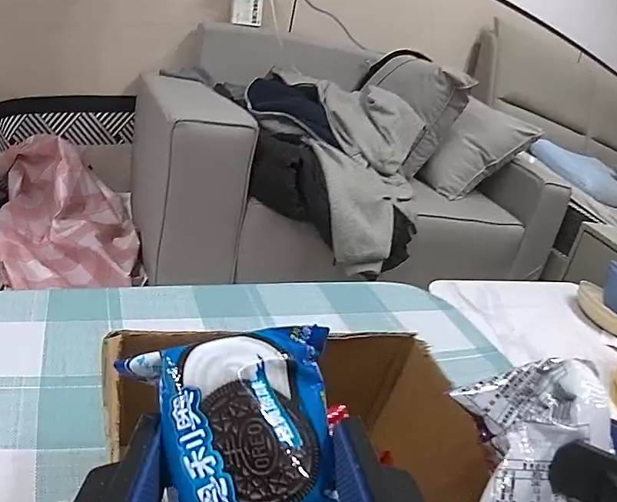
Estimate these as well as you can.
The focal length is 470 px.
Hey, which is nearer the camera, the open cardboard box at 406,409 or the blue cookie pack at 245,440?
blue cookie pack
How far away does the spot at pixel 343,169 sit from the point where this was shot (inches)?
55.3
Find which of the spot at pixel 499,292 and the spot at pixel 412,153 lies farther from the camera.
spot at pixel 412,153
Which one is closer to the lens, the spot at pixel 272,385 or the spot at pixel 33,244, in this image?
spot at pixel 272,385
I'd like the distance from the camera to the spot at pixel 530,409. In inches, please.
7.8
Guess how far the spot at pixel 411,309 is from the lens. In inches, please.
28.0
